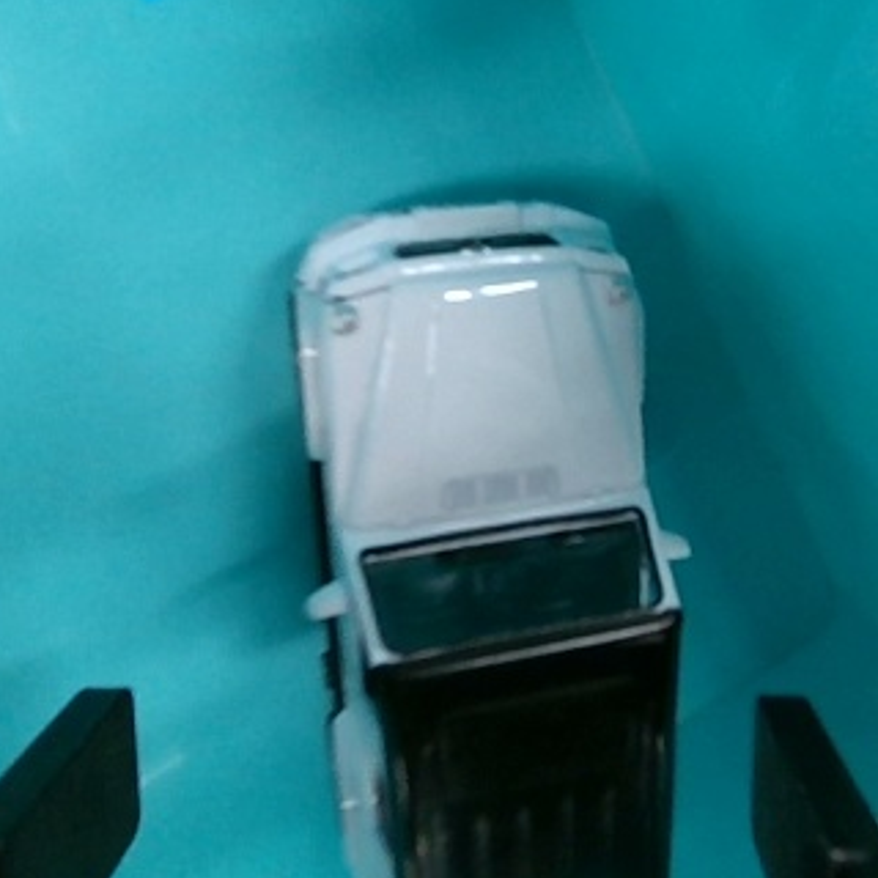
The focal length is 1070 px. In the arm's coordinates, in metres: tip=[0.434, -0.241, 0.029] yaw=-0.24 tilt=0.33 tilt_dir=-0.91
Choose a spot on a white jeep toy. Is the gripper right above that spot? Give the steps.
White jeep toy: at (487, 580)
Spot straight below the gripper: (455, 720)
Offset right in the image ≈ 0.003 m
Offset up in the image ≈ 0.029 m
Image right, in the arm's axes = (cos(yaw), sin(yaw)) = (cos(-0.24), sin(-0.24)) = (0.971, -0.238)
Image up, in the arm's axes = (-sin(yaw), cos(yaw)) = (0.238, 0.971)
Move = offset right × image right + offset up × image up = 0.003 × (0.971, -0.238) + 0.029 × (0.238, 0.971) = (0.010, 0.027) m
Target = tip + move = (0.434, -0.241) + (0.010, 0.027) = (0.444, -0.214) m
Distance to move = √(0.010² + 0.027²) = 0.029 m
Lined up (within 0.02 m)? 0.029 ≥ 0.02, so no
